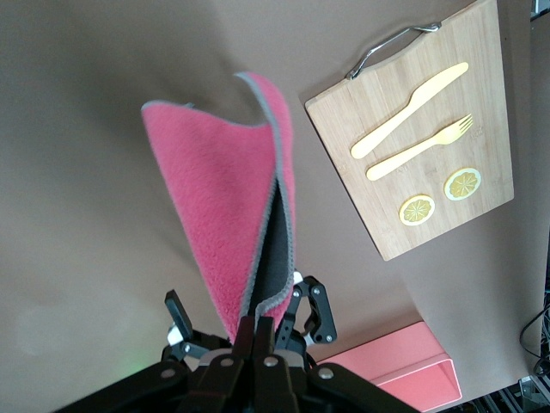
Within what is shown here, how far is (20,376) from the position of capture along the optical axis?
2.189 ft

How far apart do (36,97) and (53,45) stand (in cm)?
6.4

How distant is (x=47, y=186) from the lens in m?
0.432

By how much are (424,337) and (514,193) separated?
0.383m

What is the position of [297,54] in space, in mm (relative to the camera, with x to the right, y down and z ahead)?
(23, -180, 385)

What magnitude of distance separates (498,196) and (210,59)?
1.705 ft

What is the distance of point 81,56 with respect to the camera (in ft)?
1.152

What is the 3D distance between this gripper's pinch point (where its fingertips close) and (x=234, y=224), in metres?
0.072

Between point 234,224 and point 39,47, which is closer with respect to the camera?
point 234,224

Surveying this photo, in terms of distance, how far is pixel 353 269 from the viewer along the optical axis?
63.1cm

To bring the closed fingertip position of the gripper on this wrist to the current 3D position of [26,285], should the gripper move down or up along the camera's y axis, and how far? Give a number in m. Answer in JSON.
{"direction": "down", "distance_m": 0.057}

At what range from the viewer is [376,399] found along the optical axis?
3.78 inches

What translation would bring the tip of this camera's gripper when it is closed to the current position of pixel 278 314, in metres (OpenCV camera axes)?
(0.010, -0.010, 0.004)

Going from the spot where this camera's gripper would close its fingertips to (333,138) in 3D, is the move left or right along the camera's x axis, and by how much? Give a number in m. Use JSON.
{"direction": "right", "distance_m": 0.085}

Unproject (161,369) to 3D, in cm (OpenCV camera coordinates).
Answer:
(-3.8, 5.3, 10.9)

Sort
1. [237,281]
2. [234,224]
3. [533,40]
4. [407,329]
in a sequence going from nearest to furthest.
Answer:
1. [237,281]
2. [234,224]
3. [533,40]
4. [407,329]

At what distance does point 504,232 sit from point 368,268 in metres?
0.277

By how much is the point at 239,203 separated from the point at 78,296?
48.4 centimetres

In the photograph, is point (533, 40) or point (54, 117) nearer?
point (54, 117)

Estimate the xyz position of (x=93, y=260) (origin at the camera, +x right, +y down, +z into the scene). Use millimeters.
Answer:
(-289, 78, 518)

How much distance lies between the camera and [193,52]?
1.200 feet

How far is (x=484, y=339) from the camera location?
2.935 ft

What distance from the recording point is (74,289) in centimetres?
54.7

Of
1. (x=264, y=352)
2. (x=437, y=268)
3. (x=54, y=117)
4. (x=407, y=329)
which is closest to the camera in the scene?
(x=264, y=352)

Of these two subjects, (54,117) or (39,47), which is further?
(54,117)

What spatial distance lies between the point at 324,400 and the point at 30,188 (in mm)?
478

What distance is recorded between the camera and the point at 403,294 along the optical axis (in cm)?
70.6
